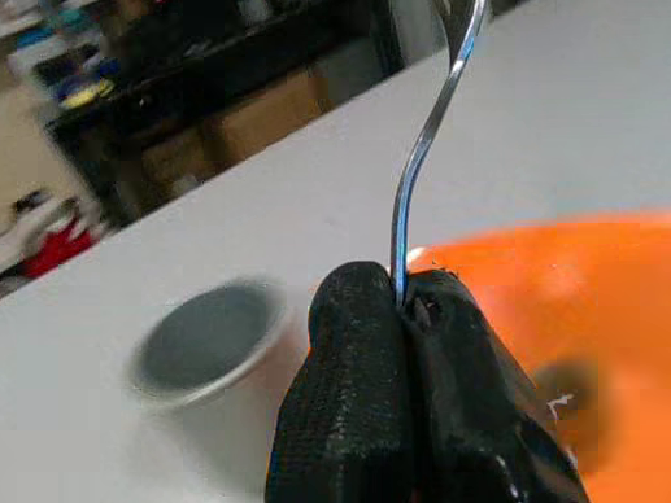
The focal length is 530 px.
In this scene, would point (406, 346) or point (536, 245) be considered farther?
point (536, 245)

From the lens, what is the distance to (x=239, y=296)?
264 millimetres

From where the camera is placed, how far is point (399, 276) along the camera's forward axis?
0.091m

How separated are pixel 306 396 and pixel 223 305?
0.211m

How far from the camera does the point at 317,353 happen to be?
7.1 cm

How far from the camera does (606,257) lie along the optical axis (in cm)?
23.4

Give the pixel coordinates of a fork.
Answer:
(425, 138)

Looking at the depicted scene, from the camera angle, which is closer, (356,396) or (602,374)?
(356,396)

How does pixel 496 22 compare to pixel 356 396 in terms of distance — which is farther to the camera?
pixel 496 22

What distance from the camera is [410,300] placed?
0.083m

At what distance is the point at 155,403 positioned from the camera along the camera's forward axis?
0.220m

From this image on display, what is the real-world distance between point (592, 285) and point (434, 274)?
181mm

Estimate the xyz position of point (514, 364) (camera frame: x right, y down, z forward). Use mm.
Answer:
(23, 15, 68)

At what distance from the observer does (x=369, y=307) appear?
0.077m

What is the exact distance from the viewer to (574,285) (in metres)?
0.241

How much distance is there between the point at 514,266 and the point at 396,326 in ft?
0.634

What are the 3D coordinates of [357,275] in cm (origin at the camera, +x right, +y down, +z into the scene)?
(0.4, 0.4, 8.7)

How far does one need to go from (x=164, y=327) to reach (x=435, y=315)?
0.706 ft

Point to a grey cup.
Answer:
(209, 339)
